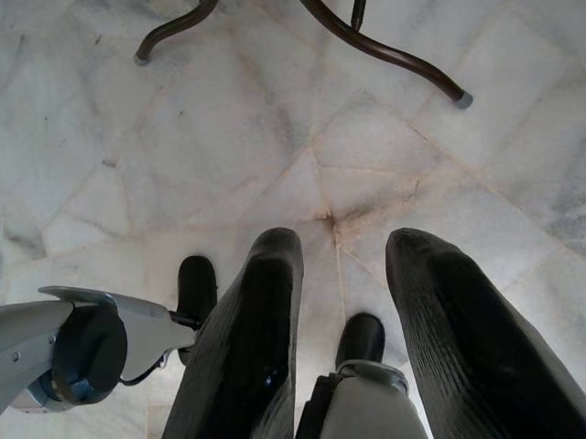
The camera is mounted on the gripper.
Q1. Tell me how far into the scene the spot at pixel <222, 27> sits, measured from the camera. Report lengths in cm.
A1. 75 cm.

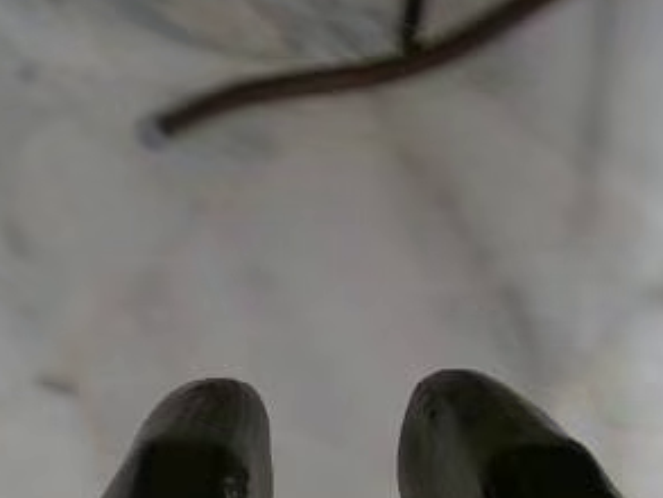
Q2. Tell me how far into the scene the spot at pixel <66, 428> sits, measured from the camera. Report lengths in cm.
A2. 71 cm.

